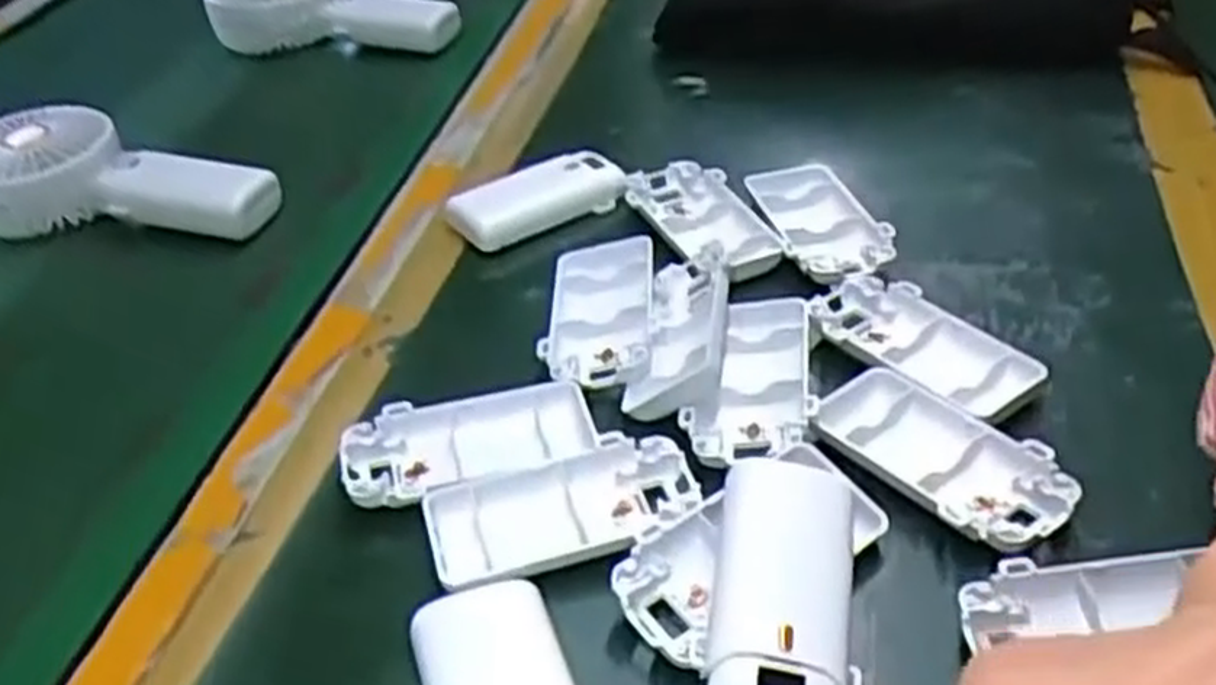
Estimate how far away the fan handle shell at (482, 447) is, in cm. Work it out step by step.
Edges: (339, 475), (585, 399)
Actual size ≈ 9.7 cm
Size in pixels = √((585 - 339)² + (475 - 399)²) = 257 px
Focal length ≈ 1110 px
Distance = focal length · actual size / size in pixels = 1110 · 9.7 / 257 = 41.9 cm
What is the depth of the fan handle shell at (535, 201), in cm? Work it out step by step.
Edges: (453, 229), (622, 169)
Actual size ≈ 9.1 cm
Size in pixels = √((622 - 453)² + (229 - 169)²) = 179 px
Distance = focal length · actual size / size in pixels = 1110 · 9.1 / 179 = 56.4 cm
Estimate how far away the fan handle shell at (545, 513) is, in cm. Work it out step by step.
Edges: (430, 548), (689, 467)
Actual size ≈ 9.6 cm
Size in pixels = √((689 - 430)² + (548 - 467)²) = 271 px
Distance = focal length · actual size / size in pixels = 1110 · 9.6 / 271 = 39.3 cm
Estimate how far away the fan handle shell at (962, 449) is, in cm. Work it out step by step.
Edges: (821, 402), (1068, 521)
Actual size ≈ 9.9 cm
Size in pixels = √((1068 - 821)² + (521 - 402)²) = 274 px
Distance = focal length · actual size / size in pixels = 1110 · 9.9 / 274 = 40.1 cm
